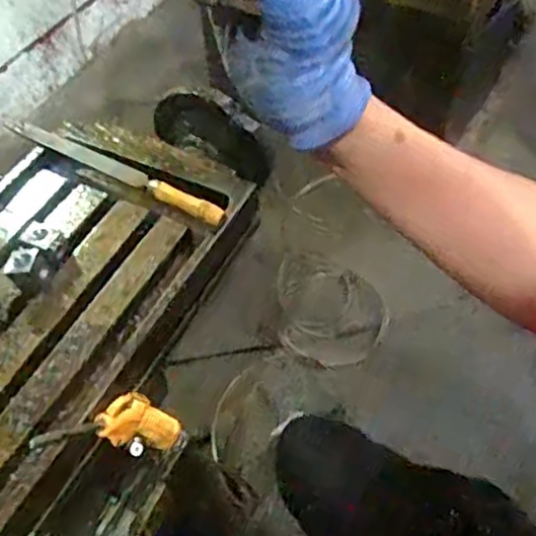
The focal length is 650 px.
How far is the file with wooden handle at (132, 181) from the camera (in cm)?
66.8
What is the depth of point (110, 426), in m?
0.537
